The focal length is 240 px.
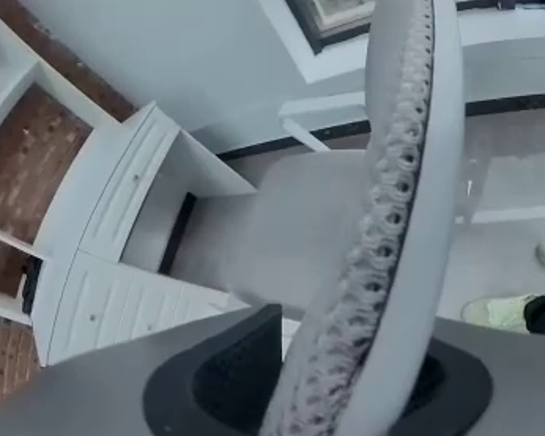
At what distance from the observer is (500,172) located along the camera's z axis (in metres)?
0.688

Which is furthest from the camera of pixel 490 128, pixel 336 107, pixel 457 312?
pixel 490 128

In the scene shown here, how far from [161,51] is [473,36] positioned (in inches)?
53.53

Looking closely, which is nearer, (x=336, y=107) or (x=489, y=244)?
(x=336, y=107)

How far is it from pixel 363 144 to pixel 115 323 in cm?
135.9

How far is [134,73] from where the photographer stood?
110.6 cm

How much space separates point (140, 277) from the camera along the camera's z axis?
85.1 centimetres

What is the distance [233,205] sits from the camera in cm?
155.9

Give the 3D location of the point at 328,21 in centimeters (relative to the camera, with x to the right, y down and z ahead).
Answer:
(25.8, -99.0, 92.2)

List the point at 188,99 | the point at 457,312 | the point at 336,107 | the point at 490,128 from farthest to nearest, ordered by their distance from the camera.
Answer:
the point at 188,99, the point at 490,128, the point at 457,312, the point at 336,107

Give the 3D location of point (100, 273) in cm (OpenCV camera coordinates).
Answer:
(-58.0, 19.9, 73.2)

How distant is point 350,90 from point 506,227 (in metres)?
0.861

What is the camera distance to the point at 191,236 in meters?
1.642

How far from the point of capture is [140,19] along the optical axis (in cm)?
77.6

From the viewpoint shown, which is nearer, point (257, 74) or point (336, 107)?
point (336, 107)

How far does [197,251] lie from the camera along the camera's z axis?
156.1 cm

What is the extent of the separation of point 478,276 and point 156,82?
175.6 cm

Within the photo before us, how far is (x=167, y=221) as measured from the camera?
5.275 ft

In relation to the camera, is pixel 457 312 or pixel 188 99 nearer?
pixel 457 312

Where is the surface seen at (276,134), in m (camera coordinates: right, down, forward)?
(0.017, -0.500, 1.363)

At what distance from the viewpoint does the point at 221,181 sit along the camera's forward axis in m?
1.425

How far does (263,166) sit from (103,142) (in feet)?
3.122

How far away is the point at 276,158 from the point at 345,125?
0.529 meters
